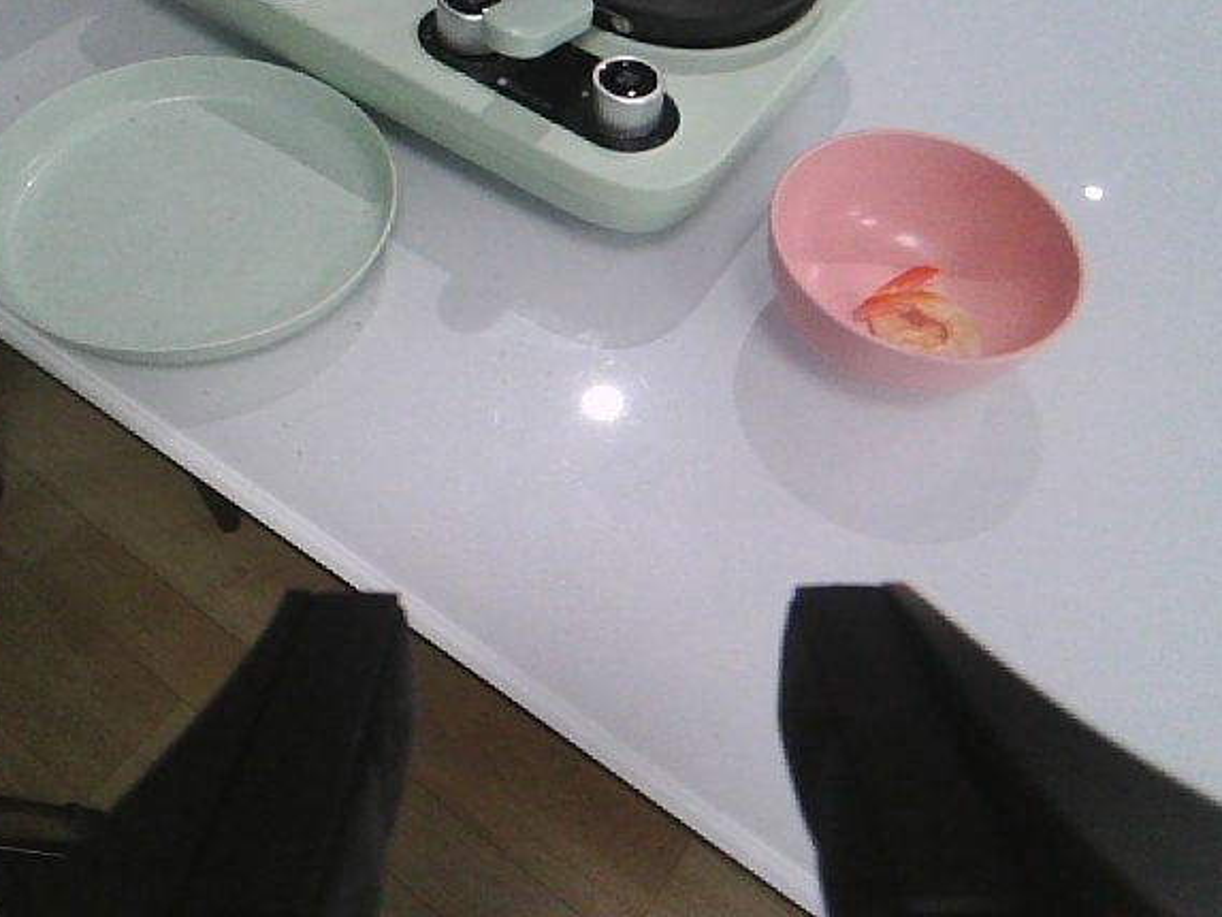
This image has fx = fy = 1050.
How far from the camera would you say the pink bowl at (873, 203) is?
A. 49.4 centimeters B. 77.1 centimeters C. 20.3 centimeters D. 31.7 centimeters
A. 49.4 centimeters

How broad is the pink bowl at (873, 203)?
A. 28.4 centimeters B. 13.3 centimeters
B. 13.3 centimeters

